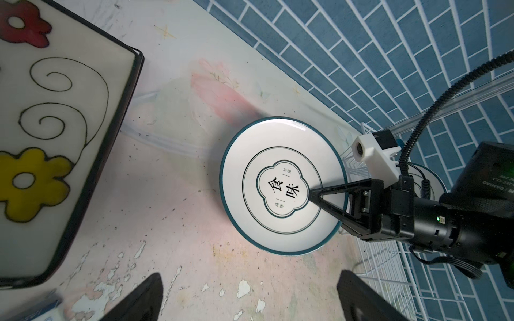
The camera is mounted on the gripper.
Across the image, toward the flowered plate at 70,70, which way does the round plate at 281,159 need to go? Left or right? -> Left.
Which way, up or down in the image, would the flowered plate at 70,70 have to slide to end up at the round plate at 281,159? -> Down.
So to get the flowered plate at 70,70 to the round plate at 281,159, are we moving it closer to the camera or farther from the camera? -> Farther.
